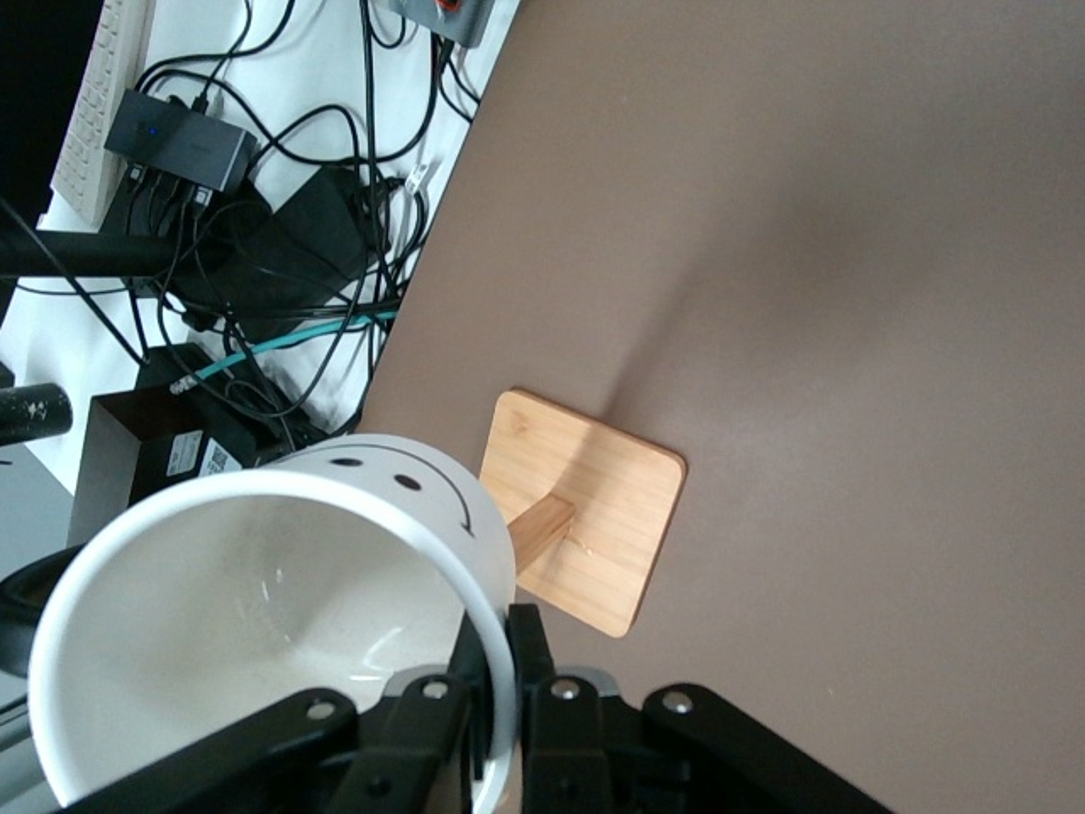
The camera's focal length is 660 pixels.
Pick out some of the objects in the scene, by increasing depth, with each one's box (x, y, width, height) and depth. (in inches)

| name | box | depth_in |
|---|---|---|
| wooden mug holder | [480, 390, 207, 248] | 20.2 |
| black box | [68, 385, 217, 161] | 23.8 |
| teal cable | [170, 310, 227, 85] | 24.9 |
| white keyboard | [51, 0, 102, 227] | 28.2 |

